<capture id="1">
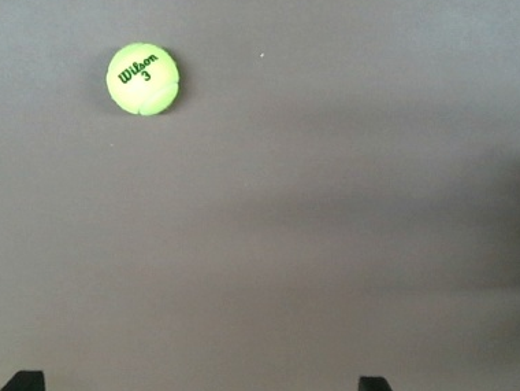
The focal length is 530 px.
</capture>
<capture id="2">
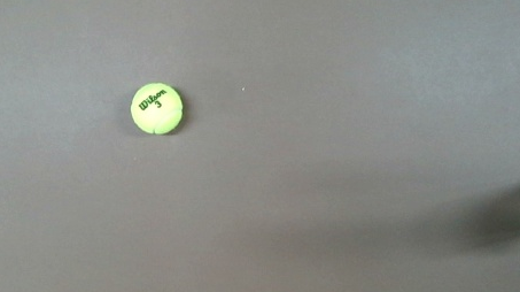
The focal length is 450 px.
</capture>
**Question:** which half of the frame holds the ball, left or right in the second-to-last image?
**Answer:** left

